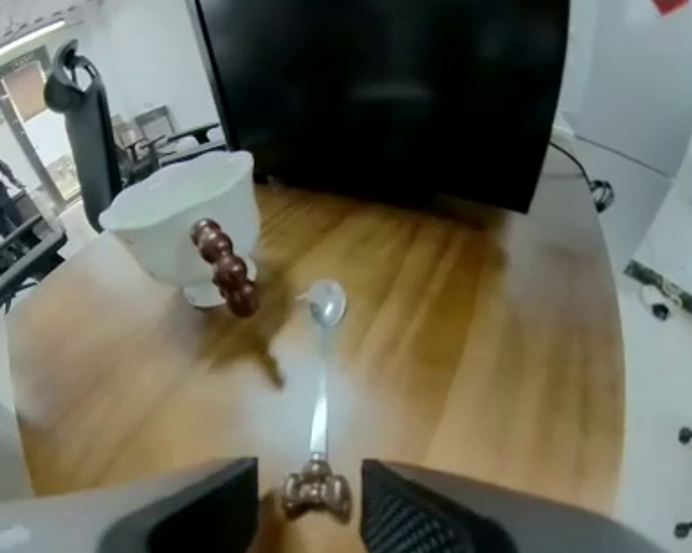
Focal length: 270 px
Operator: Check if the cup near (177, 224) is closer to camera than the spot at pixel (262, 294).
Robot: yes
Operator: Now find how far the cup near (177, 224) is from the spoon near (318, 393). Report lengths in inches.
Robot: Best guess: 4.6 inches.
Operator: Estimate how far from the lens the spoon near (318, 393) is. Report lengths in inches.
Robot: 5.3 inches or so.
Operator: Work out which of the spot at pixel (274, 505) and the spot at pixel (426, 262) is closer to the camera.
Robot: That would be the spot at pixel (274, 505).
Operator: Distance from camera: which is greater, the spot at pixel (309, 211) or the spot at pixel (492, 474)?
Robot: The spot at pixel (309, 211) lies farther out.
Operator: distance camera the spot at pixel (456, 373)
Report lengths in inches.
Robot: Depth: 5.6 inches.
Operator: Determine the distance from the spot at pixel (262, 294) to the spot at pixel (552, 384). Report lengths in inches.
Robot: 7.9 inches
